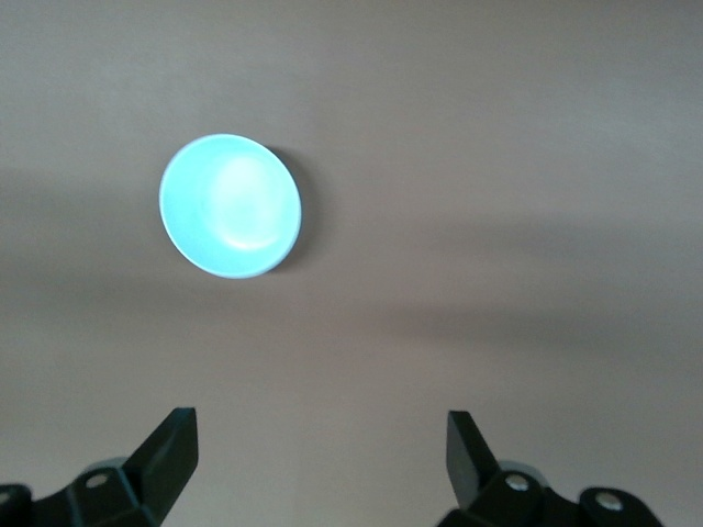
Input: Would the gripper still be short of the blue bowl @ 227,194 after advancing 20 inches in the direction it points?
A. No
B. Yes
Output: A
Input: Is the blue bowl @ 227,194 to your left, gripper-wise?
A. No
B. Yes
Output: B
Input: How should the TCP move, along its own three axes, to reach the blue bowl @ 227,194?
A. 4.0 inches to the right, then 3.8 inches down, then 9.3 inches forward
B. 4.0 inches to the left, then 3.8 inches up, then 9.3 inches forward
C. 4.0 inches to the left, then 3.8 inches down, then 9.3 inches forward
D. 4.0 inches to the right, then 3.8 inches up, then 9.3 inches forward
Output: B
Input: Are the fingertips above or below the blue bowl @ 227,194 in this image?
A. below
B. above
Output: A
